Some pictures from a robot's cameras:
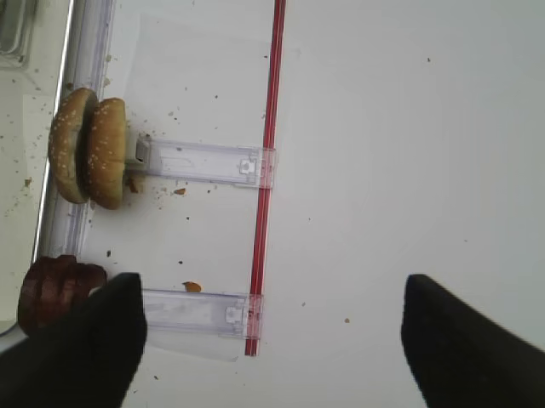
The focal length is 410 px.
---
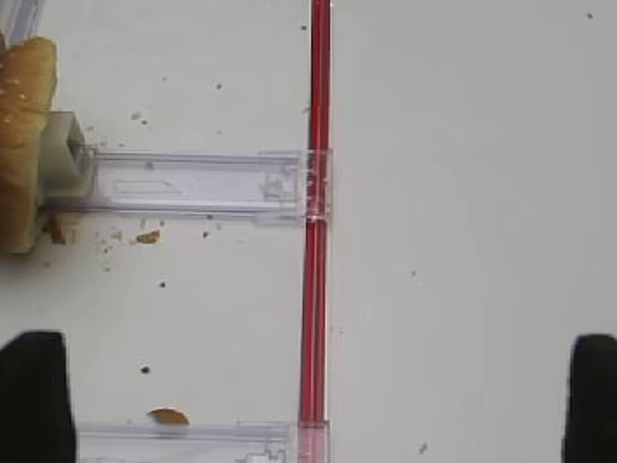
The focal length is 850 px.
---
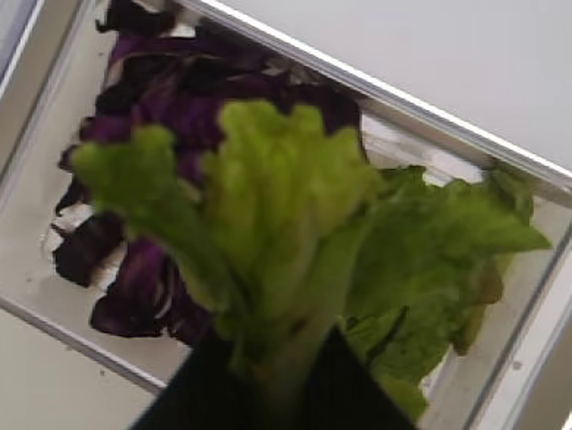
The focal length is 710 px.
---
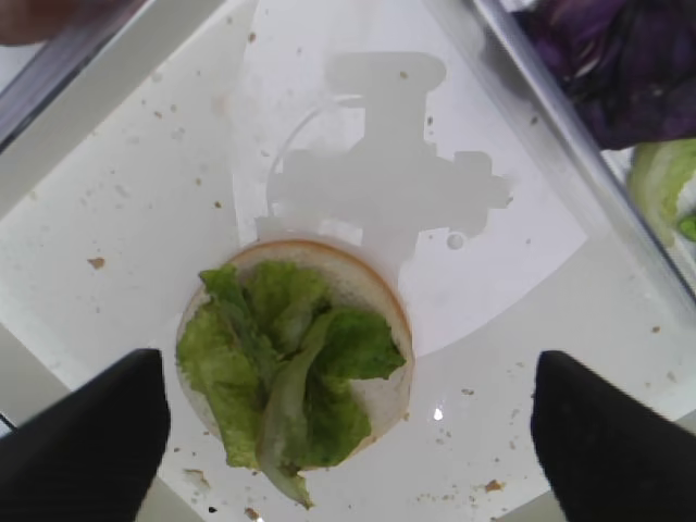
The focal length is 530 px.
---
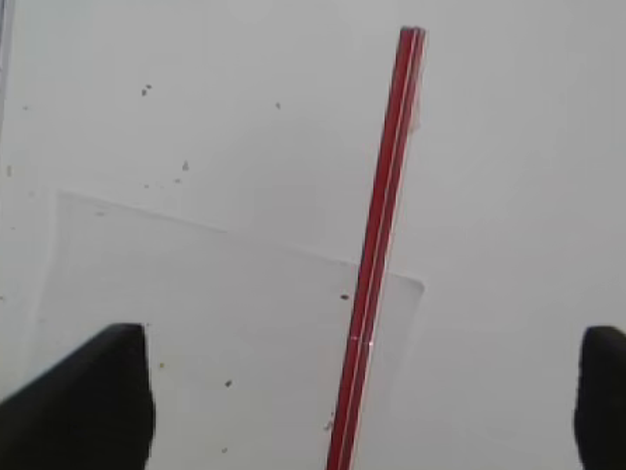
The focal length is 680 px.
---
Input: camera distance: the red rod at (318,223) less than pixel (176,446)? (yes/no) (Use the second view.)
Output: no
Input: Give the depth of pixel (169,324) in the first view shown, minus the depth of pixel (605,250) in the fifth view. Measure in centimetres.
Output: 6.8 cm
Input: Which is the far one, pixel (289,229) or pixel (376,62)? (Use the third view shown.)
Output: pixel (376,62)
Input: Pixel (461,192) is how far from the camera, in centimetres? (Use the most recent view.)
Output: 29.2 cm
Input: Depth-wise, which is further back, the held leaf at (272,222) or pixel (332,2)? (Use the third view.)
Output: pixel (332,2)
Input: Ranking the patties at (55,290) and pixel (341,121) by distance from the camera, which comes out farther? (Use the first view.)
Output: pixel (341,121)
